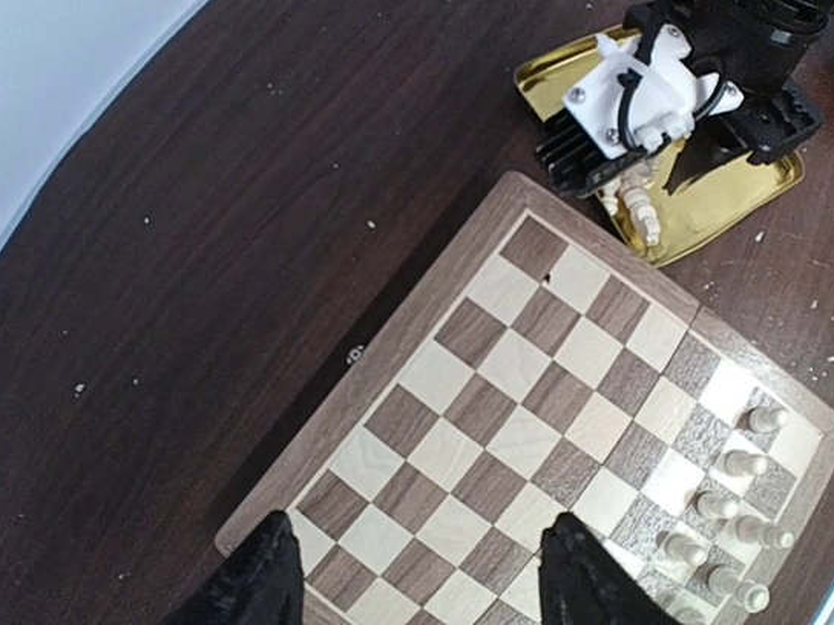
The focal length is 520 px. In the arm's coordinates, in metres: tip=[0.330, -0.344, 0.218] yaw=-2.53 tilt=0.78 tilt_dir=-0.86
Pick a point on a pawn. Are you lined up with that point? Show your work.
Pawn: at (741, 463)
Going straight down, the gripper lands at: (454, 485)
Gap right in the image ≈ 0.162 m
Gap up in the image ≈ 0.000 m
Image right, in the arm's axes = (cos(yaw), sin(yaw)) = (cos(-2.53), sin(-2.53)) = (-0.819, -0.574)
Image up, in the arm's axes = (-sin(yaw), cos(yaw)) = (0.574, -0.819)
Move = gap right * image right + gap up * image up = 0.162 * (-0.819, -0.574) + 0.000 * (0.574, -0.819) = (-0.133, -0.093) m
New position = tip + move = (0.330, -0.344) + (-0.133, -0.093) = (0.197, -0.437) m
Length of the move = sqrt((-0.133)^2 + (-0.093)^2) = 0.162 m
Lined up (within 0.02 m)? 0.162 >= 0.02, so no
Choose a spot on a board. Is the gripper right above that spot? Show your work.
Board: at (546, 379)
Going straight down, the gripper lands at: (454, 485)
Gap right in the image ≈ 0.050 m
Gap up in the image ≈ 0.056 m
Image right, in the arm's axes = (cos(yaw), sin(yaw)) = (cos(-2.53), sin(-2.53)) = (-0.819, -0.574)
Image up, in the arm's axes = (-sin(yaw), cos(yaw)) = (0.574, -0.819)
Move = gap right * image right + gap up * image up = 0.050 * (-0.819, -0.574) + 0.056 * (0.574, -0.819) = (-0.009, -0.075) m
New position = tip + move = (0.330, -0.344) + (-0.009, -0.075) = (0.321, -0.419) m
Length of the move = sqrt((-0.009)^2 + (-0.075)^2) = 0.076 m
Lined up (within 0.02 m)? 0.076 >= 0.02, so no
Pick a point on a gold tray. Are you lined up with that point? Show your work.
Gold tray: at (719, 199)
Going straight down, the gripper lands at: (454, 485)
Gap right in the image ≈ 0.191 m
Gap up in the image ≈ 0.176 m
Image right, in the arm's axes = (cos(yaw), sin(yaw)) = (cos(-2.53), sin(-2.53)) = (-0.819, -0.574)
Image up, in the arm's axes = (-sin(yaw), cos(yaw)) = (0.574, -0.819)
Move = gap right * image right + gap up * image up = 0.191 * (-0.819, -0.574) + 0.176 * (0.574, -0.819) = (-0.055, -0.254) m
New position = tip + move = (0.330, -0.344) + (-0.055, -0.254) = (0.275, -0.598) m
Length of the move = sqrt((-0.055)^2 + (-0.254)^2) = 0.260 m
Lined up (within 0.02 m)? 0.260 >= 0.02, so no
